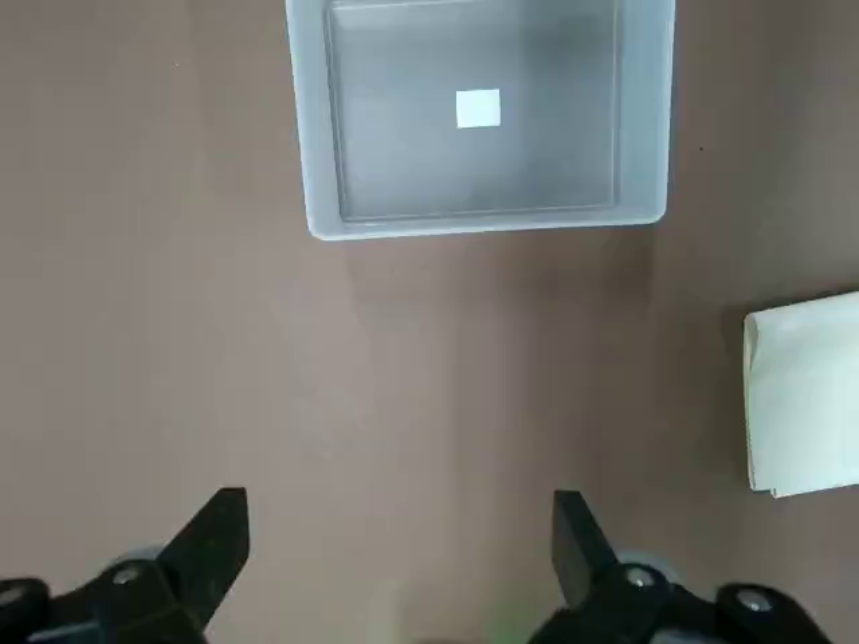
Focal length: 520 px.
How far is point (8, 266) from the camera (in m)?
0.578
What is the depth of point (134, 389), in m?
0.607
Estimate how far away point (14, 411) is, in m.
0.614
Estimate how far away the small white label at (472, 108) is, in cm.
54.4
